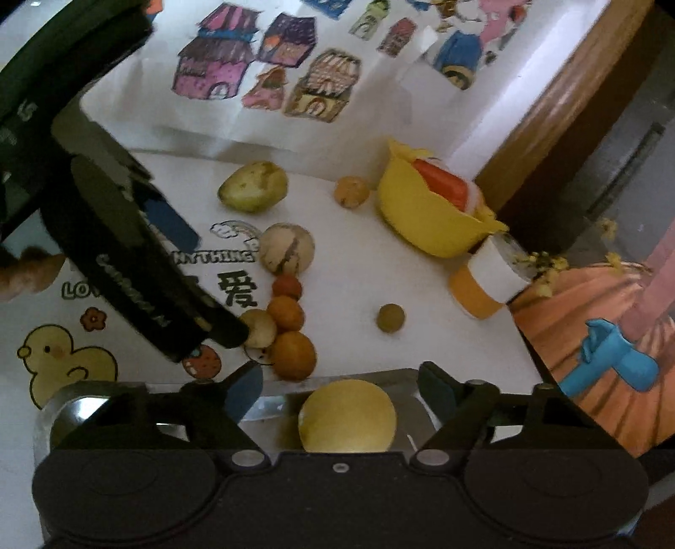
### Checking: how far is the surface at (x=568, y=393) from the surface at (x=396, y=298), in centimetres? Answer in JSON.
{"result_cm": 62.6}

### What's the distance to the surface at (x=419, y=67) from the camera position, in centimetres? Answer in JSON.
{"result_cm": 35.4}

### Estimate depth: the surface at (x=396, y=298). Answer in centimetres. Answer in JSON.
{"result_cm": 34.7}

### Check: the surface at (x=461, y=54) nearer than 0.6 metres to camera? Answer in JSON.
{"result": true}

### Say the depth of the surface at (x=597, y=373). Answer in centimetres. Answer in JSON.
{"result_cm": 55.1}

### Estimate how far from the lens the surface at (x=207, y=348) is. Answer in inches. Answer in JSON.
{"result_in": 7.7}

